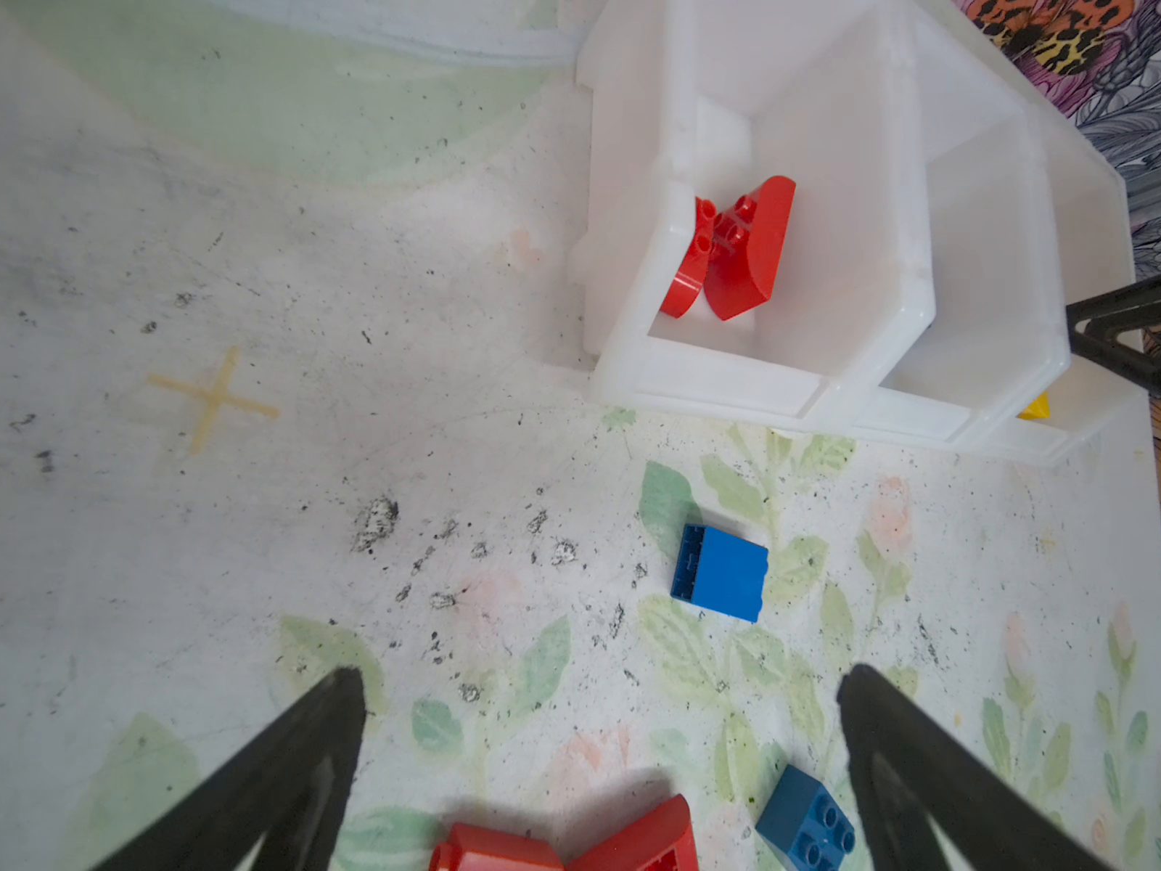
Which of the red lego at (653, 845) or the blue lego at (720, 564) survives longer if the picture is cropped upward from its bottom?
the blue lego

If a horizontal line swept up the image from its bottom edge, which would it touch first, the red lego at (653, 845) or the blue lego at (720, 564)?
the red lego

